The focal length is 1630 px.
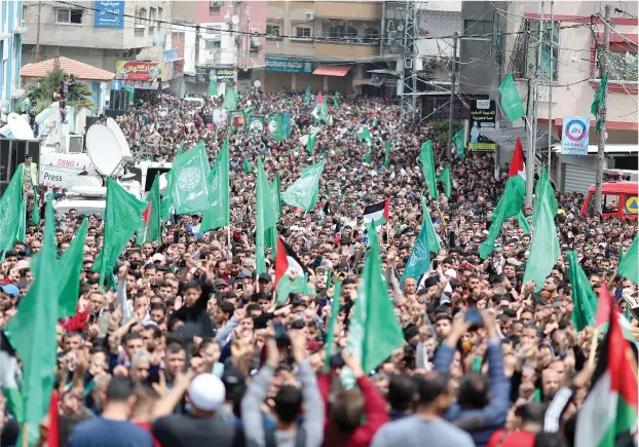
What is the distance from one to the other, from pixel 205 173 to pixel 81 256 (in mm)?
9013

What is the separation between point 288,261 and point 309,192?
1177 cm

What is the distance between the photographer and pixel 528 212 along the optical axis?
3038 cm

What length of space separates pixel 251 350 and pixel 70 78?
45179mm

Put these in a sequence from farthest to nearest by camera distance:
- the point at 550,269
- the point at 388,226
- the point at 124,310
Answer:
the point at 388,226 → the point at 550,269 → the point at 124,310

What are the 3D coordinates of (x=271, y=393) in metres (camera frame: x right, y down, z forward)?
(-0.26, 0.91, 8.71)

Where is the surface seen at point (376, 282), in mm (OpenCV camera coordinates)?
(329, 338, 9406)

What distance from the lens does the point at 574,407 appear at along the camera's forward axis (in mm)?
8250

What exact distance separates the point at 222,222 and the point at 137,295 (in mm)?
6797

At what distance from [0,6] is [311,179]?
60.1 feet

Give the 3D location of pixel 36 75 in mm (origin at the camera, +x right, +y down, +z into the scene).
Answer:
(-10500, -5488, 60469)

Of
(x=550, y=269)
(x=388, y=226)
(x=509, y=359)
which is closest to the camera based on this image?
(x=509, y=359)

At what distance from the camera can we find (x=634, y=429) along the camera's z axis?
7.52 metres

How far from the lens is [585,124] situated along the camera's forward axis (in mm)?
36031

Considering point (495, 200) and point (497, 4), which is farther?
point (497, 4)

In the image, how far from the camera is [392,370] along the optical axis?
9.47 m

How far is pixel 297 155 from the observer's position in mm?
49469

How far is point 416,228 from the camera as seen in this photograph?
2553cm

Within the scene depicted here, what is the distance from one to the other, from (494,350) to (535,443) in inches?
53.1

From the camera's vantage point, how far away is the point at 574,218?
1111 inches

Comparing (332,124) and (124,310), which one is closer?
(124,310)

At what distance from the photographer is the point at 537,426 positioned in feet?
24.2

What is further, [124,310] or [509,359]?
[124,310]
